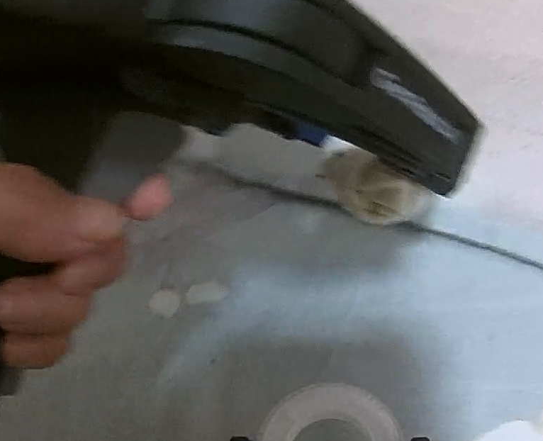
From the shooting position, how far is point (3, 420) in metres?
0.190

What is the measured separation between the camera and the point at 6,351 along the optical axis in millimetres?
109

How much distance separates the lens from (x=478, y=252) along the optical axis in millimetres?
235

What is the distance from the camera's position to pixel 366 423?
0.121 metres

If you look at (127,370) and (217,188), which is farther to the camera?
(217,188)

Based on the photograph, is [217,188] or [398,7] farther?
[217,188]

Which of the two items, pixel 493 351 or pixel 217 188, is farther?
pixel 217 188

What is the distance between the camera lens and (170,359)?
20.8cm

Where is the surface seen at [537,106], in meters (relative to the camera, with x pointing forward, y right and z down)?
(0.199, 0.137, -0.070)

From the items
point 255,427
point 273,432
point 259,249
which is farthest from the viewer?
point 259,249

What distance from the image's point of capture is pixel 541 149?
209 millimetres

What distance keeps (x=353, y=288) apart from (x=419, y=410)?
77 mm

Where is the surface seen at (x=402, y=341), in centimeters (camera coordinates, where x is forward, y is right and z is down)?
(19.5, 6.2, 5.6)

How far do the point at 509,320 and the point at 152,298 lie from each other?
0.196 metres

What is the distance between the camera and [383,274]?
0.755 ft

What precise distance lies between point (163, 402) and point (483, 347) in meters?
0.156

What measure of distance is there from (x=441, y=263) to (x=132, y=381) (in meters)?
0.178

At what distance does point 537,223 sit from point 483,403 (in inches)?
5.11

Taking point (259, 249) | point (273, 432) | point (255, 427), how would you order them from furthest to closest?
point (259, 249)
point (255, 427)
point (273, 432)

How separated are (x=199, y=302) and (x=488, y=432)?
0.532ft

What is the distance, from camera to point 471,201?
25.2 cm

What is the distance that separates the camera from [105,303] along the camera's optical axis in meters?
0.246

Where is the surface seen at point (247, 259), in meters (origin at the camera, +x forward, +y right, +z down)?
(0.256, -0.014, 0.023)
